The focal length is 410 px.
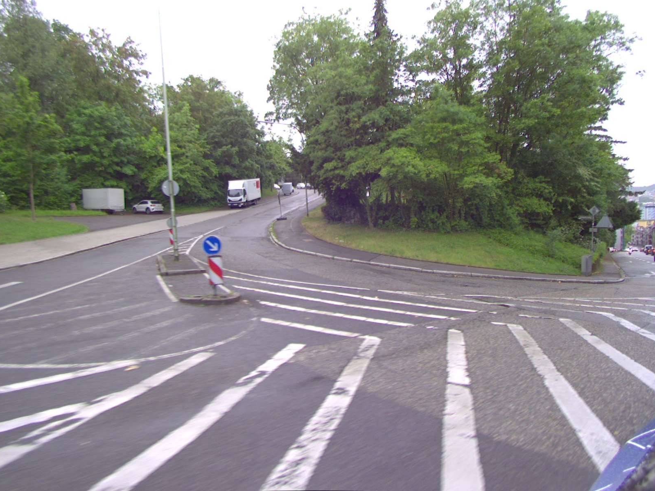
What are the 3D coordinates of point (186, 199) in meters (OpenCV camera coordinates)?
(-16.80, -5.33, 47.90)

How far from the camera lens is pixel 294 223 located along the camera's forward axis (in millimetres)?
29807

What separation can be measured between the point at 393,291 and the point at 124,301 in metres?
6.63

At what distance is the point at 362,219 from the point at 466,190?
6.76 metres

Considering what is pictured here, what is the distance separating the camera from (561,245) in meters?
24.5

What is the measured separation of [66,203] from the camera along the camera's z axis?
137 feet

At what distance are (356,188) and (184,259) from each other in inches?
470

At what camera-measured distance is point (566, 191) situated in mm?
26299

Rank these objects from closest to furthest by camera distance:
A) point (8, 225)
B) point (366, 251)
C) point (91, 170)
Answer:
1. point (366, 251)
2. point (8, 225)
3. point (91, 170)

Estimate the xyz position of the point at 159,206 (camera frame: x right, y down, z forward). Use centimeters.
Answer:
(-1910, -431, 4538)

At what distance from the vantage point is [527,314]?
8199 millimetres

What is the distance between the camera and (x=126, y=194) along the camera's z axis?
4786 cm

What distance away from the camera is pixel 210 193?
1990 inches

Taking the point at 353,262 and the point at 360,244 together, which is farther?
the point at 360,244

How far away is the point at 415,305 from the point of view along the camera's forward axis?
912cm

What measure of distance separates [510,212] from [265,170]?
53.9 metres

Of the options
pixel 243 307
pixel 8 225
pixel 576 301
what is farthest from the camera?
pixel 8 225

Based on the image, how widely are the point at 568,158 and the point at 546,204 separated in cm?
343

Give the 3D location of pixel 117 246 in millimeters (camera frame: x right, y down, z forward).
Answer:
(-10664, 67, 20281)

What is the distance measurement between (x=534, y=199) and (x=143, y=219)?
3178cm

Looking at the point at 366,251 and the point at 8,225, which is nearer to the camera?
the point at 366,251

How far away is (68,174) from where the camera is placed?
44573 mm

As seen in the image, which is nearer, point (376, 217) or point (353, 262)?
point (353, 262)
